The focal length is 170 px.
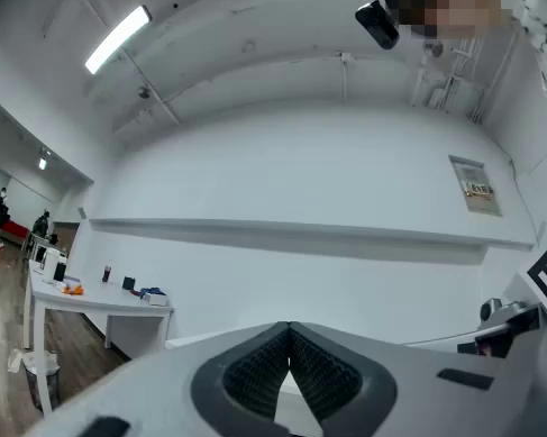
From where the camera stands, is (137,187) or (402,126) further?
(137,187)

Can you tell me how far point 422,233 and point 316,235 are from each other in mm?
714

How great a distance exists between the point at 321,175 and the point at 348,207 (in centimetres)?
31.3

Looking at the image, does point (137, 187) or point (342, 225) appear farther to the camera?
point (137, 187)

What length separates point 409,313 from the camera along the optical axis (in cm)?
76.3

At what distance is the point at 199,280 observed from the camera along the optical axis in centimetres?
122.9

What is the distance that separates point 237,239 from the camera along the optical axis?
1.305 meters

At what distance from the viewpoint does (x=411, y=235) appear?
0.895 m

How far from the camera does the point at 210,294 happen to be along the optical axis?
1151 mm

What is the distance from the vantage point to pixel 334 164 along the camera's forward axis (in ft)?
3.924

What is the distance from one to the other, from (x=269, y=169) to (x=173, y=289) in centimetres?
126.8

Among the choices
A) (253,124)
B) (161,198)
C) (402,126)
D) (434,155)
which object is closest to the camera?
(434,155)

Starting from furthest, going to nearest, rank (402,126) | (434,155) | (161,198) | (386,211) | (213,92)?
(213,92) > (161,198) > (402,126) > (434,155) > (386,211)

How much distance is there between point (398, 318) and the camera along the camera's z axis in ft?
2.537

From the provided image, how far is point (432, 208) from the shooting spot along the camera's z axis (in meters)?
0.859

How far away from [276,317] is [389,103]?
2.306 meters

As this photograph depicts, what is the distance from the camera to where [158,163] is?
1922 millimetres

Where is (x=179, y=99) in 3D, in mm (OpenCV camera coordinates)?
(-1301, -1656, 1982)

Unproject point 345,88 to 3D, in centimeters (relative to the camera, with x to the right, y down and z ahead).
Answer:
(72.9, -141.8, 151.3)

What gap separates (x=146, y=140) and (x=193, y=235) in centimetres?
234.5

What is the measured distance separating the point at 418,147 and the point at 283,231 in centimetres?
133.8

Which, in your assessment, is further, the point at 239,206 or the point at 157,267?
the point at 157,267

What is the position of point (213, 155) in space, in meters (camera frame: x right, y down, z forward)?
(-0.588, -0.627, 1.622)
